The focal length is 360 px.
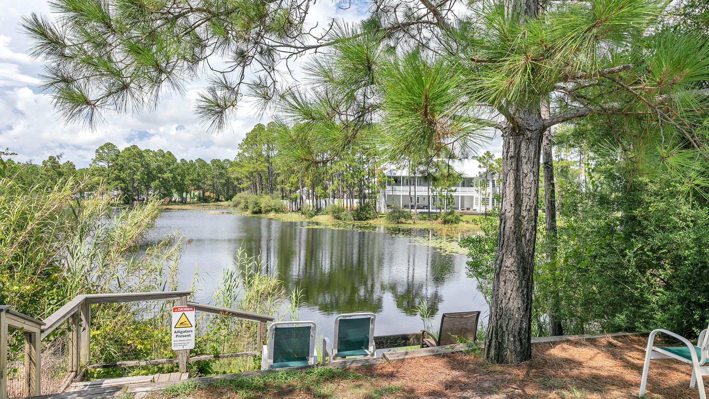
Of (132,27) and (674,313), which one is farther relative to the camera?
(674,313)

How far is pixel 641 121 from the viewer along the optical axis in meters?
2.96

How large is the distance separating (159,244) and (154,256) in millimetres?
172

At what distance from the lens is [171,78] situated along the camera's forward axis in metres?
2.82

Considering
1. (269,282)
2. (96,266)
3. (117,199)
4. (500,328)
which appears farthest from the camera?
(269,282)

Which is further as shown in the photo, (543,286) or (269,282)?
(269,282)

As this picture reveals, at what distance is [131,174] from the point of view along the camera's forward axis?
40219 millimetres

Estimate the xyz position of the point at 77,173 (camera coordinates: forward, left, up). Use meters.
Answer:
(4.27, 3.26, 0.30)

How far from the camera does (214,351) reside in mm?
3957

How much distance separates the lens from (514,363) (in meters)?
3.18

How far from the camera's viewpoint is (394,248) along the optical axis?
15.4m

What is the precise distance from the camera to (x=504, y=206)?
3.24 meters

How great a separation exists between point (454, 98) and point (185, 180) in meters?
52.7

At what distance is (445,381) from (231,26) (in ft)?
11.3

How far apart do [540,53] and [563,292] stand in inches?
137

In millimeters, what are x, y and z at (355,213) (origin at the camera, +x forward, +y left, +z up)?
(27922, -100, -1068)

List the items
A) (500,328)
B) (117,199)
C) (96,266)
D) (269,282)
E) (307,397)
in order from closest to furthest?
(307,397) < (500,328) < (96,266) < (117,199) < (269,282)

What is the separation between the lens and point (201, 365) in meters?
3.73

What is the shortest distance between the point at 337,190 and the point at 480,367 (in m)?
28.9

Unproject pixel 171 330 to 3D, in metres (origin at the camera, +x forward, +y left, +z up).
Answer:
(3.55, 1.79, -1.29)

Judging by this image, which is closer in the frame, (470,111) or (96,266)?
(470,111)

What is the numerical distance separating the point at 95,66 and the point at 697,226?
509cm

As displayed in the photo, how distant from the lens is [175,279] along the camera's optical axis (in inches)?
190
